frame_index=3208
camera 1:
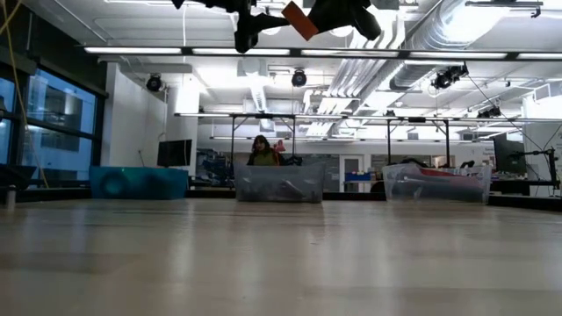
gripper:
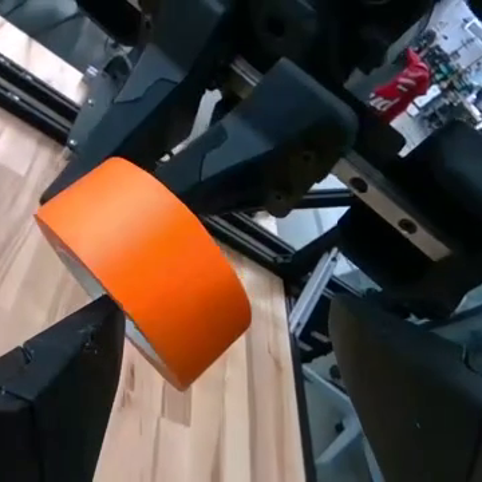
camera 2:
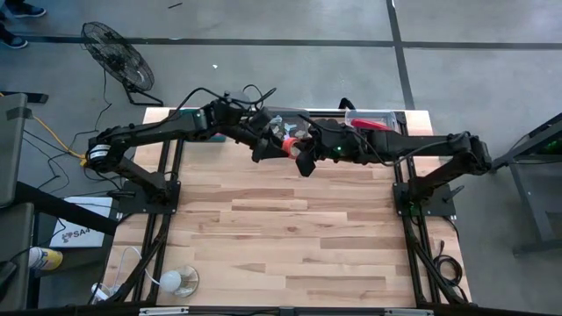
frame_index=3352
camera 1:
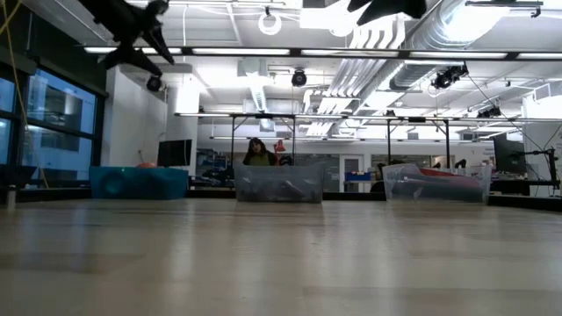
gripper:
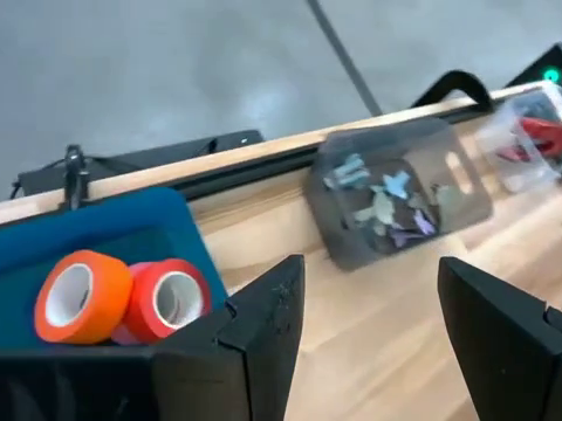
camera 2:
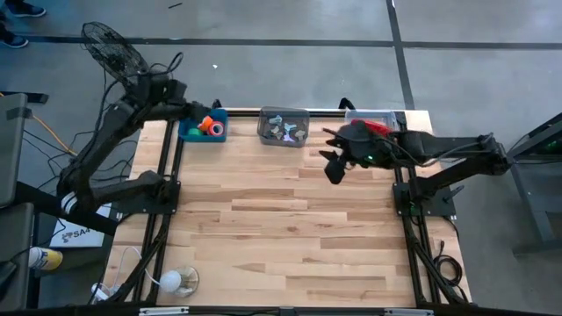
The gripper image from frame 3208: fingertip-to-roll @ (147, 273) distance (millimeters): 29
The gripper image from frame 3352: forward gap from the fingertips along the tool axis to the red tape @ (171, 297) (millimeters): 152
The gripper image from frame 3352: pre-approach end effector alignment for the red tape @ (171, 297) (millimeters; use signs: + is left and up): [+138, -103]
